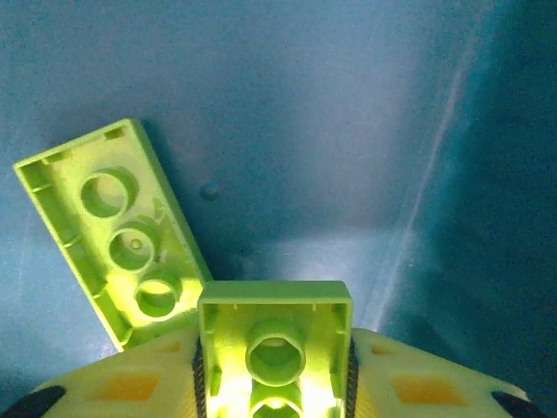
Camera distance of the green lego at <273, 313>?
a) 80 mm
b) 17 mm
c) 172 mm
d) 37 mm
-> a
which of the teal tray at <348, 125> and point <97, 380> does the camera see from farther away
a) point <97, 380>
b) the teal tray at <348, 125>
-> b
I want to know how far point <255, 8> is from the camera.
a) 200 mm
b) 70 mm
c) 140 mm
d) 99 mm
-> d
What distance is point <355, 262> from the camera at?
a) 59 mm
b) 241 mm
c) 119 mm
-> c
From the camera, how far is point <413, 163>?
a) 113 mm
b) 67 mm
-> a
